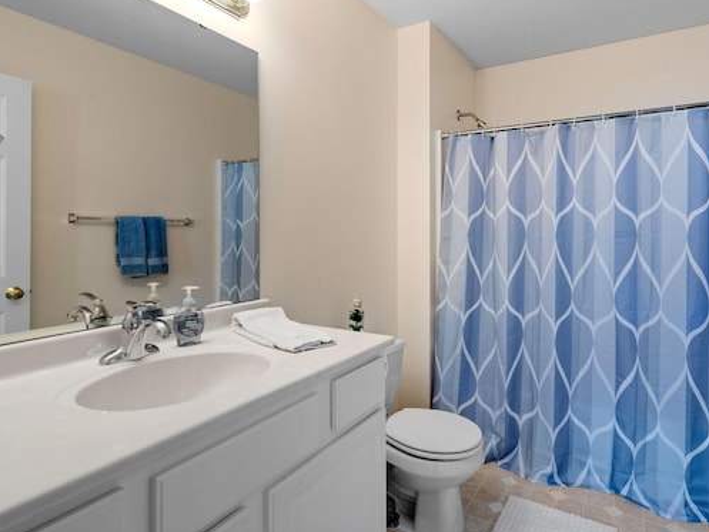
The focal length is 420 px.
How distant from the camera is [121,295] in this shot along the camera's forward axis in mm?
1231

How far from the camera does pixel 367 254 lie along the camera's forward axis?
214 centimetres

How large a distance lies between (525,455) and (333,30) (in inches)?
89.6

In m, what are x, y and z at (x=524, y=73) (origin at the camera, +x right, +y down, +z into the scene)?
(1.15, -1.30, 2.70)

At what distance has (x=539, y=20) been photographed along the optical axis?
2.18 metres

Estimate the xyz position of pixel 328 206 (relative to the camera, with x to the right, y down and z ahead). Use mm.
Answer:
(-109, -270, 1878)

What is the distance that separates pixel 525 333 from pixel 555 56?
1816 mm

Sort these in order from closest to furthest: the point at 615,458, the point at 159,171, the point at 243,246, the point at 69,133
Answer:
the point at 69,133, the point at 159,171, the point at 243,246, the point at 615,458

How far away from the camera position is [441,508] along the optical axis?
1.64 meters

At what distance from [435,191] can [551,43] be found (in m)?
1.19

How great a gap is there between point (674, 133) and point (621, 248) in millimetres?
561

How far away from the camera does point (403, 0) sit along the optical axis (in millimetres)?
2046

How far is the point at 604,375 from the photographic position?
76.6 inches

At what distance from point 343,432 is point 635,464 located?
5.25ft

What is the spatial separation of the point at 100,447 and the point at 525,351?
1954mm

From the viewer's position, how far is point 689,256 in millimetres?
1736

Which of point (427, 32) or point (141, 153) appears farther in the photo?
point (427, 32)

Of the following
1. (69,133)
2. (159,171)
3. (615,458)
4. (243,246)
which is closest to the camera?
(69,133)

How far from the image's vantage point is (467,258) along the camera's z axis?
226 cm

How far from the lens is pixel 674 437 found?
1787 mm

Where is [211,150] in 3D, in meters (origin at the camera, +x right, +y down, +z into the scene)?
(-0.48, -0.39, 1.44)

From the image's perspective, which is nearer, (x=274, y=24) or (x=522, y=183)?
(x=274, y=24)

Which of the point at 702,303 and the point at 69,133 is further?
the point at 702,303
